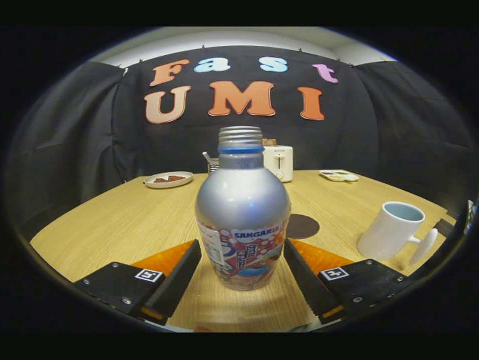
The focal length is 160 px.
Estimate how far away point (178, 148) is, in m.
0.780
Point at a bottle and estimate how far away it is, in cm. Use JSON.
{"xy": [243, 201], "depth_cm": 9.0}
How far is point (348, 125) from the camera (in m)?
0.669
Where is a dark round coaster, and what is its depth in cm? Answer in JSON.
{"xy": [303, 228], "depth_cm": 22.4}
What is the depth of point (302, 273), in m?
0.091
